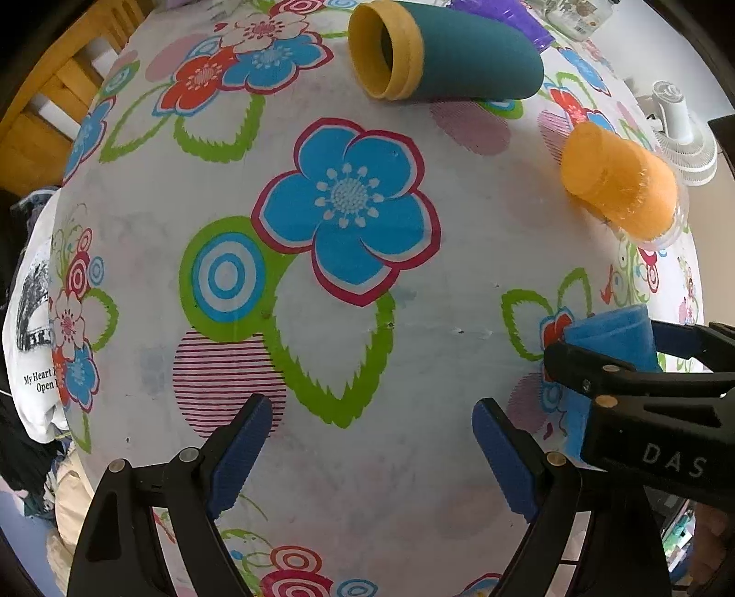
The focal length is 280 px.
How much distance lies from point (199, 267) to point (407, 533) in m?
0.17

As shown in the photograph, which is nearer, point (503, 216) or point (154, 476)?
point (154, 476)

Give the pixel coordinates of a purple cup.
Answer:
[500, 18]

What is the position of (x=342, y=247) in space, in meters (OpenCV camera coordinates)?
(-0.012, -0.032, 0.121)

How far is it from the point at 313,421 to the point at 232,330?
5.4 centimetres

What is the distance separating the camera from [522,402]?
0.13 meters

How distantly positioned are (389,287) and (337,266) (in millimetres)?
25

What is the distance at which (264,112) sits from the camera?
0.379 feet

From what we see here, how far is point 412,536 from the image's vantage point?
0.12m

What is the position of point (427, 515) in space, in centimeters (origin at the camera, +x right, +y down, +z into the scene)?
(3.2, 10.7, 12.5)

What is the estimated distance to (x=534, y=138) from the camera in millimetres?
137

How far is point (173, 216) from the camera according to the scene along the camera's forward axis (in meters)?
0.11

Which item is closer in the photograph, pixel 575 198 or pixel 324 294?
pixel 324 294

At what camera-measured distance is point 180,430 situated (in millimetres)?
110

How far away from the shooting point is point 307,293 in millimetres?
119

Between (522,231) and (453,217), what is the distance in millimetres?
43

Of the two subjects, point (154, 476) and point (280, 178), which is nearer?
point (154, 476)

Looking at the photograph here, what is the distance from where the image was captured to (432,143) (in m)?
0.13
